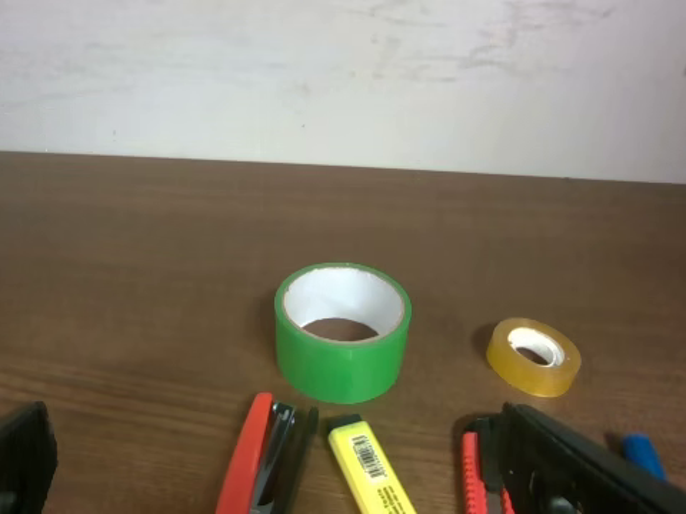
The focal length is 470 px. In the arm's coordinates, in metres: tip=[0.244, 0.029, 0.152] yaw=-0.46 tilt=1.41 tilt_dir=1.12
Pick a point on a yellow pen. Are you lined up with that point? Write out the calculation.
Yellow pen: at (360, 464)
Where the gripper would land, going straight down: below the image
Offset right in the image ≈ 0.041 m
Offset up in the image ≈ 0.083 m
Image right, in the arm's axes = (cos(yaw), sin(yaw)) = (cos(-0.46), sin(-0.46)) = (0.896, -0.444)
Image up, in the arm's axes = (-sin(yaw), cos(yaw)) = (0.444, 0.896)
Move = offset right * image right + offset up * image up = 0.041 * (0.896, -0.444) + 0.083 * (0.444, 0.896) = (0.074, 0.056) m
Target = tip + move = (0.244, 0.029) + (0.074, 0.056) = (0.318, 0.085) m
Length of the move = sqrt(0.074^2 + 0.056^2) = 0.093 m
Lined up (within 0.02 m)? 0.093 >= 0.02, so no
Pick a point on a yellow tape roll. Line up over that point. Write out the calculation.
Yellow tape roll: at (522, 336)
Where the gripper would land, going straight down: below the image
Offset right in the image ≈ 0.167 m
Offset up in the image ≈ 0.180 m
Image right, in the arm's axes = (cos(yaw), sin(yaw)) = (cos(-0.46), sin(-0.46)) = (0.896, -0.444)
Image up, in the arm's axes = (-sin(yaw), cos(yaw)) = (0.444, 0.896)
Move = offset right * image right + offset up * image up = 0.167 * (0.896, -0.444) + 0.180 * (0.444, 0.896) = (0.230, 0.087) m
Target = tip + move = (0.244, 0.029) + (0.230, 0.087) = (0.474, 0.116) m
Length of the move = sqrt(0.230^2 + 0.087^2) = 0.246 m
Lined up before moving (within 0.02 m)? 0.246 >= 0.02, so no
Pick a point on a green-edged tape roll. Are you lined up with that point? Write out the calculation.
Green-edged tape roll: at (342, 371)
Where the gripper would land, going straight down: below the image
Offset right in the image ≈ 0.034 m
Offset up in the image ≈ 0.134 m
Image right, in the arm's axes = (cos(yaw), sin(yaw)) = (cos(-0.46), sin(-0.46)) = (0.896, -0.444)
Image up, in the arm's axes = (-sin(yaw), cos(yaw)) = (0.444, 0.896)
Move = offset right * image right + offset up * image up = 0.034 * (0.896, -0.444) + 0.134 * (0.444, 0.896) = (0.090, 0.105) m
Target = tip + move = (0.244, 0.029) + (0.090, 0.105) = (0.334, 0.134) m
Length of the move = sqrt(0.090^2 + 0.105^2) = 0.138 m
Lined up (within 0.02 m)? 0.138 >= 0.02, so no
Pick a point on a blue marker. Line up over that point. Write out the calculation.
Blue marker: at (640, 441)
Where the gripper would land, going straight down: below the image
Offset right in the image ≈ 0.198 m
Offset up in the image ≈ 0.097 m
Image right, in the arm's axes = (cos(yaw), sin(yaw)) = (cos(-0.46), sin(-0.46)) = (0.896, -0.444)
Image up, in the arm's axes = (-sin(yaw), cos(yaw)) = (0.444, 0.896)
Move = offset right * image right + offset up * image up = 0.198 * (0.896, -0.444) + 0.097 * (0.444, 0.896) = (0.220, -0.001) m
Target = tip + move = (0.244, 0.029) + (0.220, -0.001) = (0.464, 0.028) m
Length of the move = sqrt(0.220^2 + (-0.001)^2) = 0.220 m
Lined up before moving (within 0.02 m)? 0.220 >= 0.02, so no
